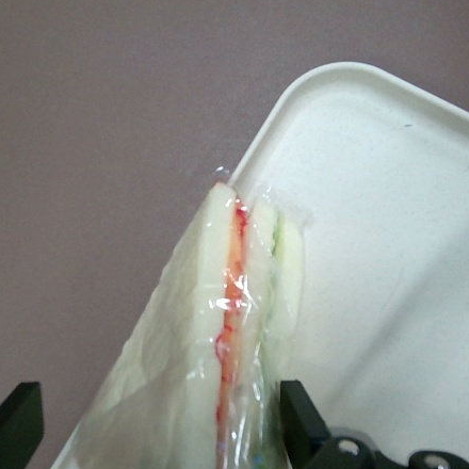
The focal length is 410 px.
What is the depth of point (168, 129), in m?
0.218
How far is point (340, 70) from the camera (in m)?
0.199
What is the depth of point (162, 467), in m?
0.133
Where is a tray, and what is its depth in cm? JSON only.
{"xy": [404, 188], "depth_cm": 19.3}
